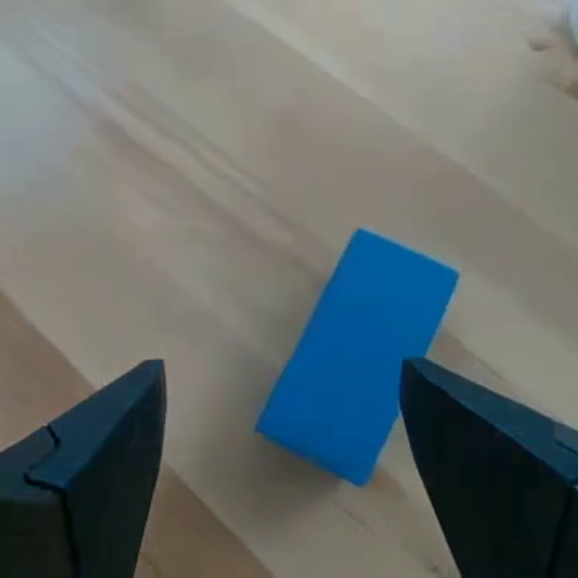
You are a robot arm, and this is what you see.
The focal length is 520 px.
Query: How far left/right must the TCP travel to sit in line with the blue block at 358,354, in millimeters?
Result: right by 19 millimeters
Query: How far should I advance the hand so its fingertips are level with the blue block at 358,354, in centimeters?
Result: approx. 2.2 centimeters
